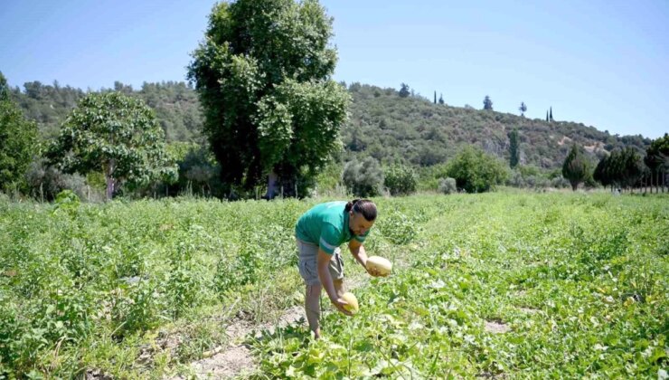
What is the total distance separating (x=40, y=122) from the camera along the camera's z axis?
155 feet

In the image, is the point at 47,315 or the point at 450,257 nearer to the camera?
the point at 47,315

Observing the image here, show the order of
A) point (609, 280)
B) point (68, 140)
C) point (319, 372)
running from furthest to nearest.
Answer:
point (68, 140) > point (609, 280) > point (319, 372)

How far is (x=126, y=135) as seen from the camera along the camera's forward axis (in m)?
17.5

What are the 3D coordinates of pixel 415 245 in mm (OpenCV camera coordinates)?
(1746, 1200, 8680)

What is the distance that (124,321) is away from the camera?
13.2 feet

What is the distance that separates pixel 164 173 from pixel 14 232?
12395mm

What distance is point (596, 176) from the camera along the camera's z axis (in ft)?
175

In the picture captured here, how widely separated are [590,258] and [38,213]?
10544mm

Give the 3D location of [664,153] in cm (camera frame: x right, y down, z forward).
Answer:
(3504, -388, 4266)

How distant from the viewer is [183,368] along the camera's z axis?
3.46m

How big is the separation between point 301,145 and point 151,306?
637 inches

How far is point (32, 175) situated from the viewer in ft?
81.3

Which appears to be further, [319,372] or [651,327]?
[651,327]

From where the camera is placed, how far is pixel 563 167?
182 ft

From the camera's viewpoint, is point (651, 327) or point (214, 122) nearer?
point (651, 327)

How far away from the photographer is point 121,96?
18.0 m

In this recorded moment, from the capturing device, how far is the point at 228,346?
4059mm

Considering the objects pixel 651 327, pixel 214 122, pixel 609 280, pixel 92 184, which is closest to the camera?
pixel 651 327

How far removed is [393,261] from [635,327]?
372 centimetres

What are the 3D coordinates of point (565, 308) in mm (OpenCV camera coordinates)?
(2626, 1341, 4574)

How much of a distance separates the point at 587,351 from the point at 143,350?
4024mm

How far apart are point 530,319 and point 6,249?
21.7 feet
